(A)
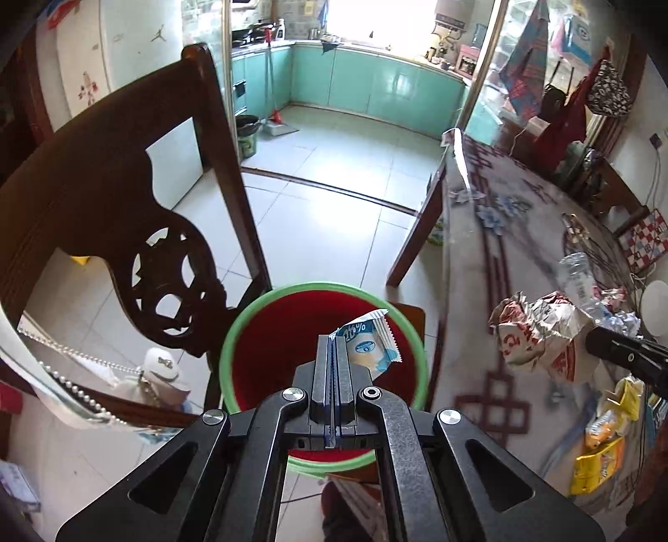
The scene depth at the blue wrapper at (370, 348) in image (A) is 0.135m.
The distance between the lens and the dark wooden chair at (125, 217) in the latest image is 0.197m.
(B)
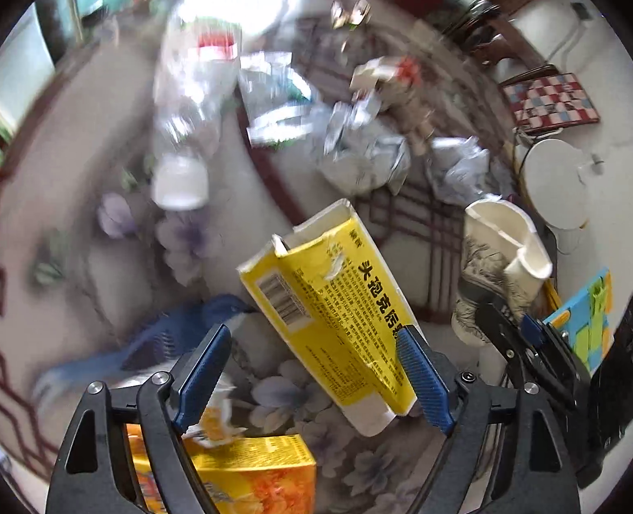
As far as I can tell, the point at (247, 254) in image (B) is 0.144m from the camera.
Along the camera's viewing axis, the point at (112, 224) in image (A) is 0.182m out.
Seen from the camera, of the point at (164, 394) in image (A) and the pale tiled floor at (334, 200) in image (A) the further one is the pale tiled floor at (334, 200) in image (A).
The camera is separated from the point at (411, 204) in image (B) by 0.198m.
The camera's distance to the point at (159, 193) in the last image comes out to 0.117m.
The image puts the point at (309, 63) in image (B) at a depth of 0.186m.
